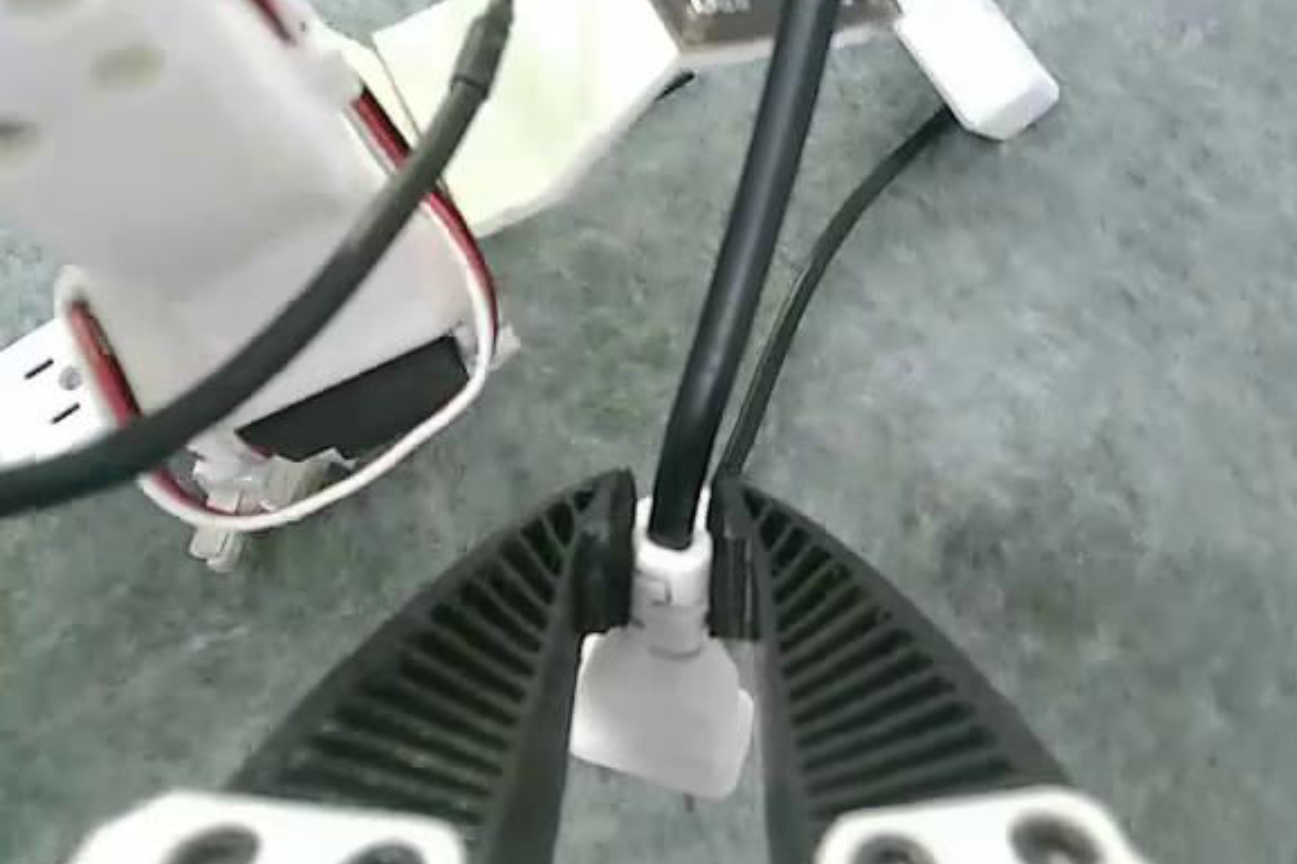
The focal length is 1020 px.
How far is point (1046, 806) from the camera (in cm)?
7.5
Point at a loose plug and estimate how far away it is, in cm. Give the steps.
Pixel: (970, 34)
Edges: (921, 67), (1000, 7)
Size in the image = √((1000 - 921)² + (67 - 7)²) = 99 px
True size ≈ 2.7 cm
Distance from the camera = focal length · true size / size in the image = 1020 · 2.7 / 99 = 27.8 cm
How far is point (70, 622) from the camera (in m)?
0.226
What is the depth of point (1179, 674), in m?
0.245
